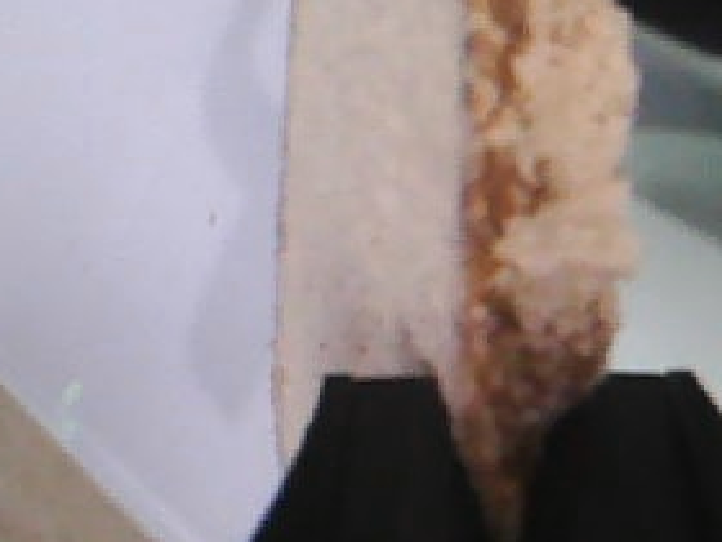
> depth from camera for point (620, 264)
10.1 centimetres
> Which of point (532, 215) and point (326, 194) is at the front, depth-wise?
point (532, 215)
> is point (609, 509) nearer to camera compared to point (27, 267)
yes
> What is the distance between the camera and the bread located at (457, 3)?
9.9 centimetres
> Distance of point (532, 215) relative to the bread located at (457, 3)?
1.8 centimetres
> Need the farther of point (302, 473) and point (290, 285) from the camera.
point (290, 285)
